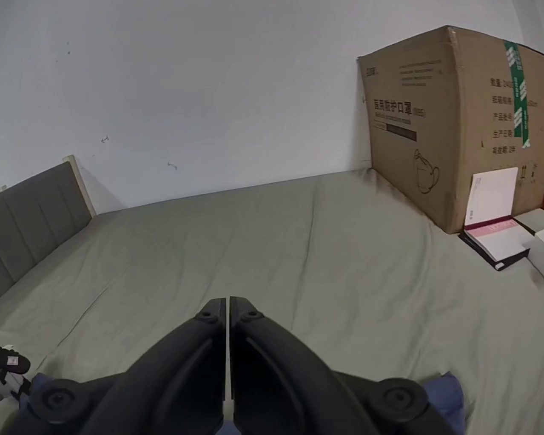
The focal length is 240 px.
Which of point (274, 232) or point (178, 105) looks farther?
point (178, 105)

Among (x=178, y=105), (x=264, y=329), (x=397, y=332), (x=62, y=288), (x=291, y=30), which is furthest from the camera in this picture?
(x=178, y=105)

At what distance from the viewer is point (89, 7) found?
24.78 inches

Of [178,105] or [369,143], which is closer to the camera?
[178,105]

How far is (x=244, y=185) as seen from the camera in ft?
3.662

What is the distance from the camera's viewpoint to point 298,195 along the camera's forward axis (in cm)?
91.4

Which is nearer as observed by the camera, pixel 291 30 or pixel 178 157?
pixel 291 30

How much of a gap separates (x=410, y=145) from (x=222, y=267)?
67.8 centimetres

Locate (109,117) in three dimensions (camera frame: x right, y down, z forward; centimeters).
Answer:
(-78.2, -48.9, 92.3)

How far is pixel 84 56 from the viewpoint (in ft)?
2.478

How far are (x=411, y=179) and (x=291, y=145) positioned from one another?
20.98 inches

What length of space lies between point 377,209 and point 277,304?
457 millimetres

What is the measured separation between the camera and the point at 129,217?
99.4 cm

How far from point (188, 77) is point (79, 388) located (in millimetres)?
1101

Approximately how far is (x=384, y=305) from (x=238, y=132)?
876 millimetres

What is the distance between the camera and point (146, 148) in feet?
3.312

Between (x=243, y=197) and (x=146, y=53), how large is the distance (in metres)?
0.797

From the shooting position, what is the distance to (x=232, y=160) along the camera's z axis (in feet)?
3.479

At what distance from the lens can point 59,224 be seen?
854mm

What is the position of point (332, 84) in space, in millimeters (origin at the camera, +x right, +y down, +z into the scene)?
(280, -558, 922)

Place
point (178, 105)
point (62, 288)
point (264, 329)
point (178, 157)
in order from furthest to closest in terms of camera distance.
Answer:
point (178, 157)
point (178, 105)
point (62, 288)
point (264, 329)

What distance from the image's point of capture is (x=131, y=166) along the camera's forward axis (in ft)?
3.426

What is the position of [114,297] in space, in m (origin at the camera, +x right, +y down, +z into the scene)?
(-0.384, 0.211, 0.497)
